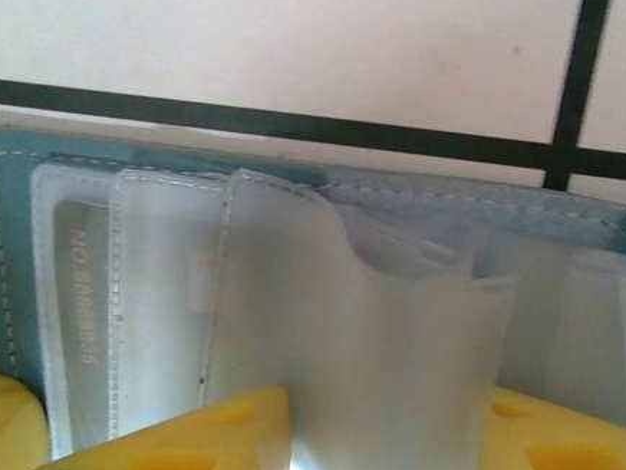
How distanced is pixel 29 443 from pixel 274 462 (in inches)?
1.89

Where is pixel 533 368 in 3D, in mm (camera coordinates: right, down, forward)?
(34, 20, 85)

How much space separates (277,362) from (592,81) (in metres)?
0.063

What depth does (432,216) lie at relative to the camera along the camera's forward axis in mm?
83

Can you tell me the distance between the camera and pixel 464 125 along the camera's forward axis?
0.080 metres

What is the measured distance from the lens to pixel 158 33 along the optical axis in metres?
0.083

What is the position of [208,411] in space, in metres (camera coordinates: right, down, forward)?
(-0.014, 0.025, 0.082)

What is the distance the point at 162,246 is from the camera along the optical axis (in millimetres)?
90

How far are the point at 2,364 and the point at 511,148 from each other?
0.322ft

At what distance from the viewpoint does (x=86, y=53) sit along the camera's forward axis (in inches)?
3.41

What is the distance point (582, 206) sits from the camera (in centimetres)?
7.9

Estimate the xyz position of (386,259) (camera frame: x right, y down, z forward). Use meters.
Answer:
(0.011, 0.004, 0.084)

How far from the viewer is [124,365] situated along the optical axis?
0.099 m

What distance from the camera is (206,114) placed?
0.087 meters

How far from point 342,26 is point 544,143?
0.109ft

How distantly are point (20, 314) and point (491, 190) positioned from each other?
8.3cm

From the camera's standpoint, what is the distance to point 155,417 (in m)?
0.101

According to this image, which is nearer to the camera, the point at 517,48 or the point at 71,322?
the point at 517,48

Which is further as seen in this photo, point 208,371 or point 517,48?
point 208,371

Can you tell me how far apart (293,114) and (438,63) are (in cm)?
2.2
